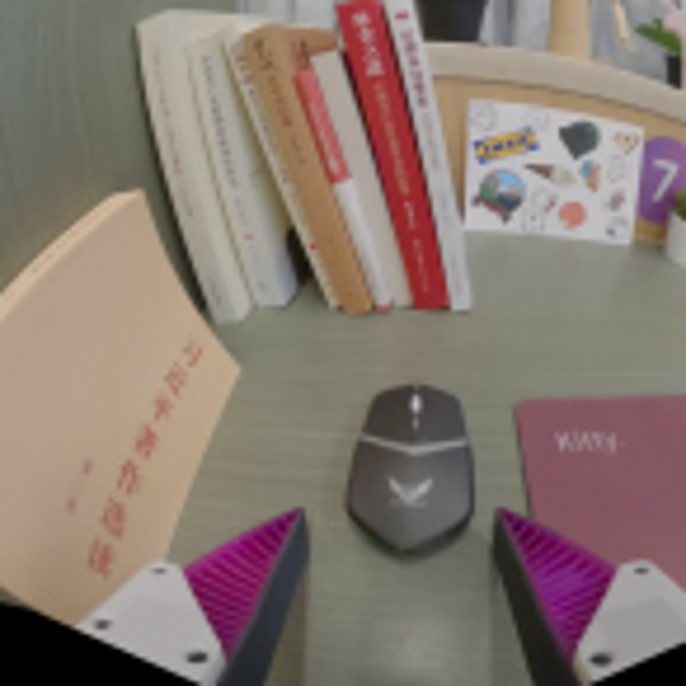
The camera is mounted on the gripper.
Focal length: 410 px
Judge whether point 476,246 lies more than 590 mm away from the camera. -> no
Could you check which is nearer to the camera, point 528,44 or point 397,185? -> point 397,185
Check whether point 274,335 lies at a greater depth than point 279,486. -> yes
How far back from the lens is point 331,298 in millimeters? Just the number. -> 336
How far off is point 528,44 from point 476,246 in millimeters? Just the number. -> 469
